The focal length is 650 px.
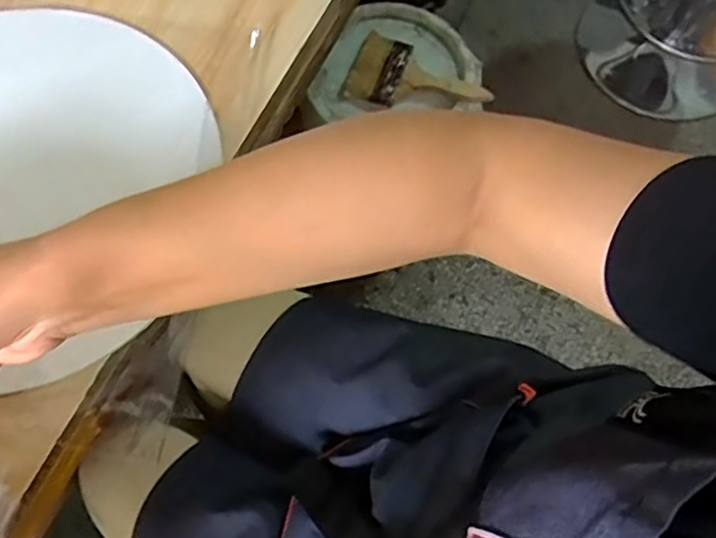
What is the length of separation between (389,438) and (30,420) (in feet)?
0.886

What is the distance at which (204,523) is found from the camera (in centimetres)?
52.6

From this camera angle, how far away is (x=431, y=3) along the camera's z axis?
1.670 metres

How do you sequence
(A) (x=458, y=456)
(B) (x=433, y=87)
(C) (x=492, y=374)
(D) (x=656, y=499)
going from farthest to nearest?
(B) (x=433, y=87) > (C) (x=492, y=374) > (A) (x=458, y=456) > (D) (x=656, y=499)

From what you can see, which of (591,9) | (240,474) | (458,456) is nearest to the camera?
(458,456)

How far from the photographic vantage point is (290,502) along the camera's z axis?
52.6 centimetres

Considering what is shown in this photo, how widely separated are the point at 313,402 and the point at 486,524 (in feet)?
0.850

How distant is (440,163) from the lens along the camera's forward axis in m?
0.304

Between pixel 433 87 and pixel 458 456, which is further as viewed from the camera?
pixel 433 87

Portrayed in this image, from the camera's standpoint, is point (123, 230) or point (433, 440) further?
point (433, 440)

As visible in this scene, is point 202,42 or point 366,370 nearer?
point 202,42

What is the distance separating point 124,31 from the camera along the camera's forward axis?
49.4 cm

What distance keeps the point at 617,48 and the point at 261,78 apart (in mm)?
1331

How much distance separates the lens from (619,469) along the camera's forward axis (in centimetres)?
26.5

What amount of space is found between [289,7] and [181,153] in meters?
0.169

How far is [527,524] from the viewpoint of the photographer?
0.299 metres

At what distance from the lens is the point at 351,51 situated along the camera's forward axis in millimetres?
927

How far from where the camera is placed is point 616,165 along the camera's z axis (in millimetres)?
296

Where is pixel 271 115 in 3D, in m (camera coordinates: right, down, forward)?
(-0.068, -0.120, 0.508)

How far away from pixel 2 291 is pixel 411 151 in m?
0.183

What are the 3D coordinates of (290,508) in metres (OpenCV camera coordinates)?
(-0.055, 0.193, 0.526)

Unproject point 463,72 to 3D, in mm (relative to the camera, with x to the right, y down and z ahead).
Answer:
(153, -286, 957)

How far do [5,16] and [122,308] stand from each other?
31.9cm
